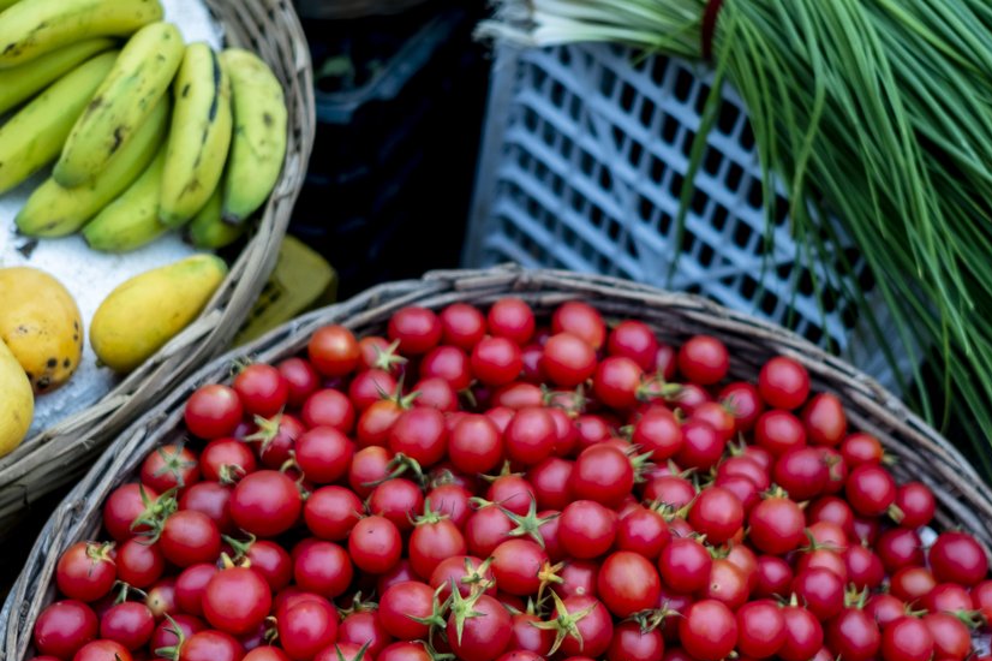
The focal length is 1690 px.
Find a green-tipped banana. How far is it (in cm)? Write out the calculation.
Pixel: (197, 136)
Endpoints: (180, 225), (209, 47)
Apparent span = sqrt((209 - 180)**2 + (225 - 47)**2) = 180 px
True span ~ 10.9 cm
Depth = focal length * true span / apparent span = 1690 * 10.9 / 180 = 102.3 cm
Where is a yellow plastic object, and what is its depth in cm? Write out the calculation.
Pixel: (291, 290)
Endpoints: (239, 344), (321, 257)
Apparent span = sqrt((321 - 239)**2 + (344 - 257)**2) = 120 px
True span ~ 8.1 cm
Depth = focal length * true span / apparent span = 1690 * 8.1 / 120 = 114.1 cm
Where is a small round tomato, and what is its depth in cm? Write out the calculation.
Pixel: (266, 504)
Endpoints: (229, 510), (299, 498)
Apparent span = sqrt((299 - 229)**2 + (510 - 498)**2) = 71 px
True span ~ 3.8 cm
Depth = focal length * true span / apparent span = 1690 * 3.8 / 71 = 90.5 cm
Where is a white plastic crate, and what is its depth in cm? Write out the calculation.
Pixel: (629, 185)
Endpoints: (489, 102), (907, 369)
Apparent span = sqrt((907 - 489)**2 + (369 - 102)**2) = 496 px
True span ~ 35.7 cm
Depth = focal length * true span / apparent span = 1690 * 35.7 / 496 = 121.6 cm
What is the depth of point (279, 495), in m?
0.902
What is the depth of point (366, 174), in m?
1.239
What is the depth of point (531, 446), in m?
0.931
